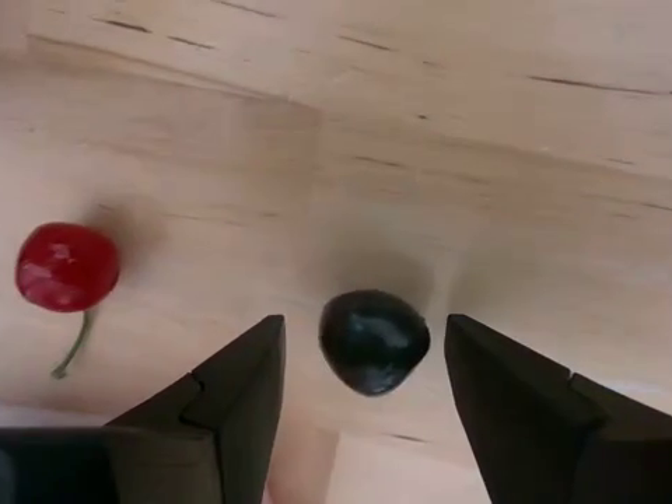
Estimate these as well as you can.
[request] Please report the distance between the lens and the red cherry @ (67, 266).
1: 5.2 cm 2: 11.1 cm
[reply] 2
[request] How far into the scene is point (601, 286), counting from the camera?
1: 10.3 cm 2: 16.0 cm 3: 24.7 cm
[reply] 1
[request] Report the point-to-point distance between point (70, 38) and point (217, 219).
1: 9.4 cm 2: 5.3 cm
[reply] 2
[request] How far from the camera would you say point (429, 284) is?
1: 7.5 cm 2: 25.2 cm 3: 11.2 cm 4: 16.8 cm
[reply] 3
[request] distance from camera to point (70, 38)?
1: 5.2 cm 2: 2.6 cm 3: 10.4 cm 4: 20.9 cm
[reply] 3
[request] Depth ordering question: point (461, 454) in front of point (552, 188) relative to the camera?
1: Yes 2: No
[reply] 2
[request] Point (461, 454) from the red cherry @ (67, 266), distance?
1: 7.2 cm 2: 4.3 cm 3: 2.6 cm 4: 12.0 cm
[reply] 4
[request] distance camera point (217, 219)
1: 23.6 cm 2: 16.6 cm 3: 11.7 cm
[reply] 3
